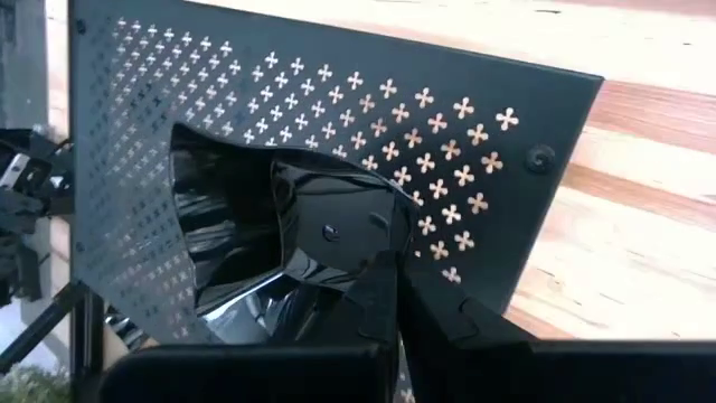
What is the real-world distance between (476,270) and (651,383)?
106 mm

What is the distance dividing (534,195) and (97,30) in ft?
0.940

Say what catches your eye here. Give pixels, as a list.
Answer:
- glossy wavy-rimmed mini plate [280, 242]

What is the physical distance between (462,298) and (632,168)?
0.227 meters

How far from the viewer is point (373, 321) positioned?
64mm

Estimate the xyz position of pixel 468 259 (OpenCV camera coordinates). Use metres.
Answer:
(0.040, 0.022, 0.141)

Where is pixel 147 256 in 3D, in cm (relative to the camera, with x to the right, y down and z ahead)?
(-15.2, 3.8, 25.1)

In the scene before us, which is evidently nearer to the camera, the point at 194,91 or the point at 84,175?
the point at 194,91

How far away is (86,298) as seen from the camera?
61.1cm

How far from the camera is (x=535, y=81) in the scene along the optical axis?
12.1 cm

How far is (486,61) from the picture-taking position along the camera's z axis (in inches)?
5.02

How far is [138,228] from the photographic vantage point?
0.251 meters

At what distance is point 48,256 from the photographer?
0.694 m

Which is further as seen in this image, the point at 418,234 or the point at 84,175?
the point at 84,175

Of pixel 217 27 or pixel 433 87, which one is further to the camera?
pixel 217 27

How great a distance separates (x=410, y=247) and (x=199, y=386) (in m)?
0.120

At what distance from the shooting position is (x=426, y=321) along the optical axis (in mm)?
69

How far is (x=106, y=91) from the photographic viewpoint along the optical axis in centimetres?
24.6
